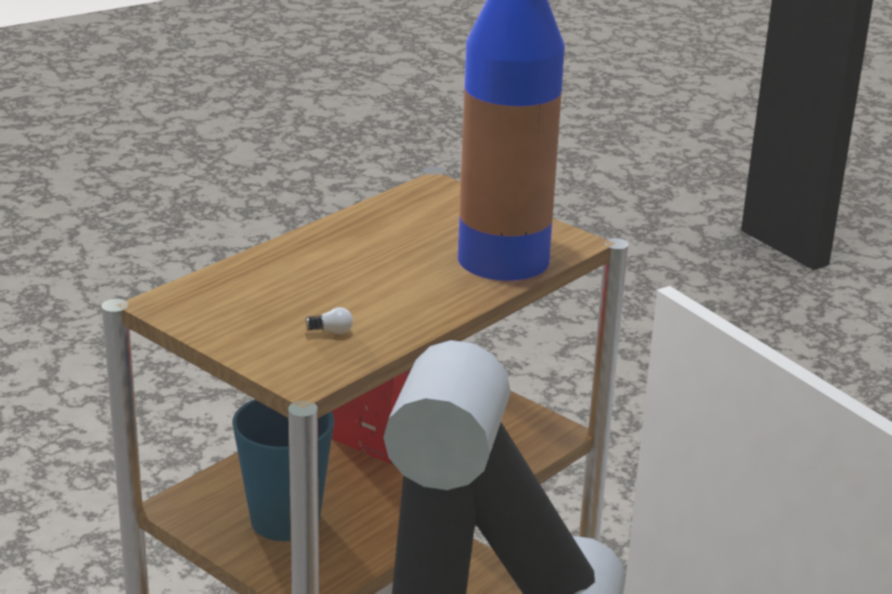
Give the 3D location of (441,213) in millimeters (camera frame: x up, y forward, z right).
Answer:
(72, 1379, -4)

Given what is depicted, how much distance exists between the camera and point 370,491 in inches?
52.80

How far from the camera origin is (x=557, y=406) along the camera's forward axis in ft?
11.68

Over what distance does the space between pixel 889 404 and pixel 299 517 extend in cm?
272.5

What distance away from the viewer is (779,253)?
427.2 cm

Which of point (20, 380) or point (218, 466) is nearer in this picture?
point (218, 466)

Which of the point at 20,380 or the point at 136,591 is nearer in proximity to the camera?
the point at 136,591

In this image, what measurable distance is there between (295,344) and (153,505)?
236mm

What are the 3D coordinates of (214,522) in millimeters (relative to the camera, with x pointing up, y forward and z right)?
(-184, 1297, -189)

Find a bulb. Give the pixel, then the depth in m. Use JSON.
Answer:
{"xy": [331, 321], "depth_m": 1.178}

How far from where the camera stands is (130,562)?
132.4 centimetres

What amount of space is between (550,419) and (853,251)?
303.0cm

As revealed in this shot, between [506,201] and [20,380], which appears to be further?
[20,380]

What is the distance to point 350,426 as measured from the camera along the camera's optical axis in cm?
138.7

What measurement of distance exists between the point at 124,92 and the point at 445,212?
12.981 feet

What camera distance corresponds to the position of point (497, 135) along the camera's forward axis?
121.5 centimetres

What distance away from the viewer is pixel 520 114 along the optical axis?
120.6 centimetres

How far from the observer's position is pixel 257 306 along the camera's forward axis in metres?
1.22
